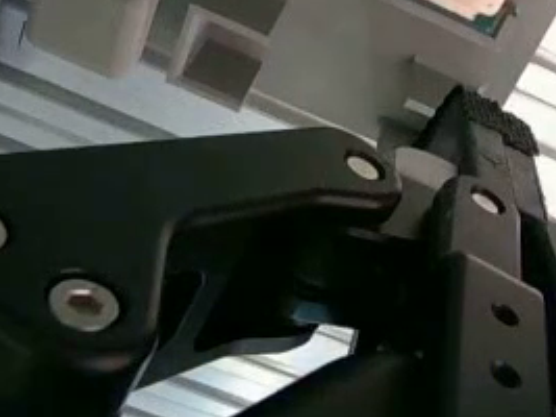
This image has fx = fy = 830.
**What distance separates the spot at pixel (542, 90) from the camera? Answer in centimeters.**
approximately 36.2 cm

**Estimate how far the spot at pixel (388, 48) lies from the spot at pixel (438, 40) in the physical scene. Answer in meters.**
approximately 0.023 m

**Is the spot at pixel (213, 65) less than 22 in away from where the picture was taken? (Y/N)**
Y

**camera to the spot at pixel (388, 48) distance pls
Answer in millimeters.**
approximately 360 mm

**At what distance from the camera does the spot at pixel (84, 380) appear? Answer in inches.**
approximately 2.9 in

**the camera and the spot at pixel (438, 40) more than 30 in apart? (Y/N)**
N

